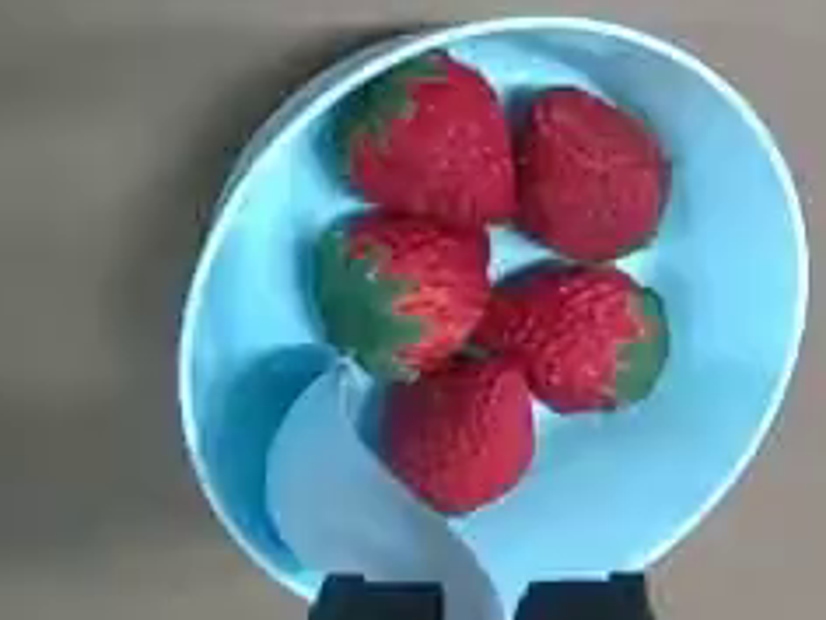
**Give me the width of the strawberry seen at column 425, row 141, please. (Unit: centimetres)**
2.9 cm.

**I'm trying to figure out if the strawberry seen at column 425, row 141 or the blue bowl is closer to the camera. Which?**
The strawberry.

